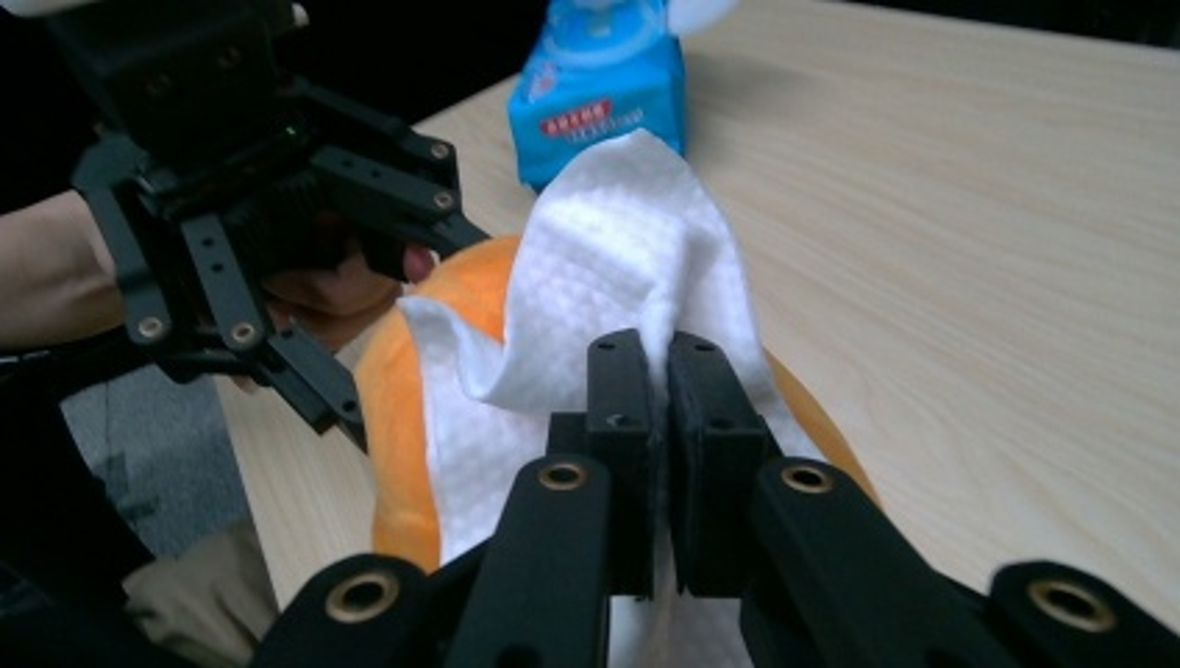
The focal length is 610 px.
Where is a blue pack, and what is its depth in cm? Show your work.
Pixel: (599, 87)
Endpoints: (510, 94), (683, 94)
Apparent size = 683 - 510 = 173 px
True size ~ 11.4 cm
Distance from the camera = focal length * true size / apparent size = 610 * 11.4 / 173 = 40.2 cm
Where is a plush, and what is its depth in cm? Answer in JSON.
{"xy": [466, 285], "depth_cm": 13.4}
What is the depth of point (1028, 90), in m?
0.390
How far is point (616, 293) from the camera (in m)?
0.123
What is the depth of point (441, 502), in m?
0.104
